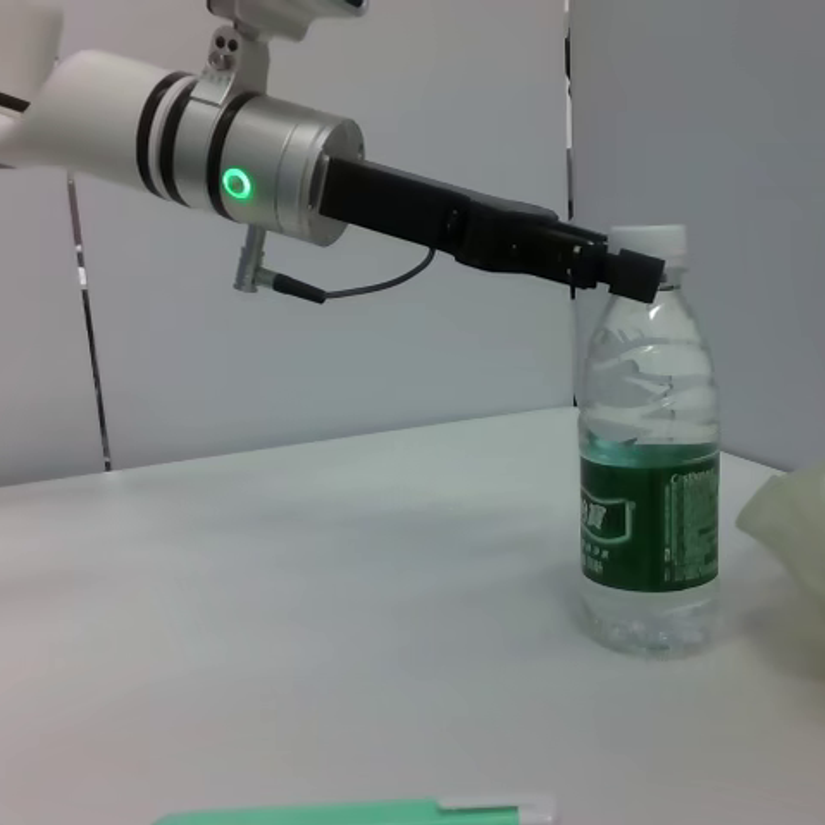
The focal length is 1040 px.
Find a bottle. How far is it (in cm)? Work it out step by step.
Position in the image: (646, 383)
Edges: (649, 228), (649, 655)
Span in the image = 655 - 228 = 427 px
Actual span ≈ 17.8 cm
Distance from the camera = focal length * actual span / span in the image = 1040 * 17.8 / 427 = 43.4 cm
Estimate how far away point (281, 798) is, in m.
0.350
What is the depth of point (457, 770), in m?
0.364
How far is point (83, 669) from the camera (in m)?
0.453
